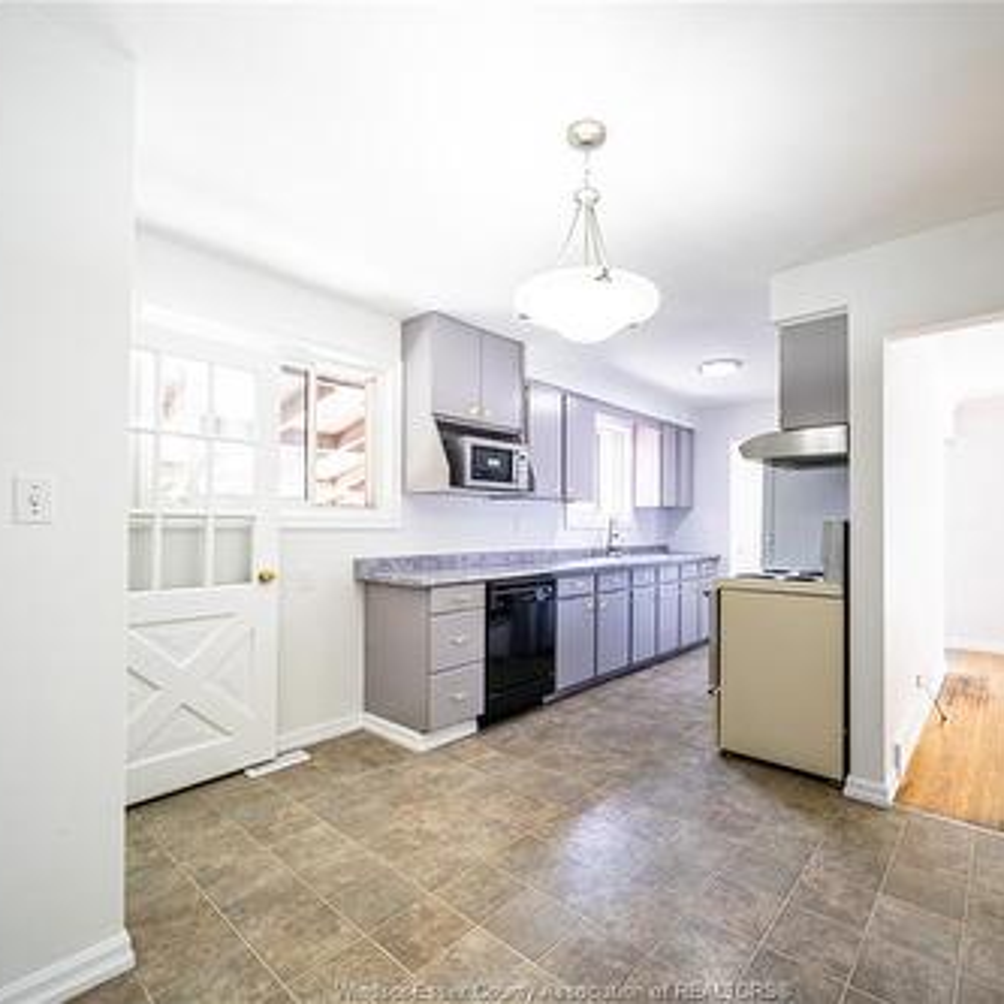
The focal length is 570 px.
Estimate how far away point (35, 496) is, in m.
1.433
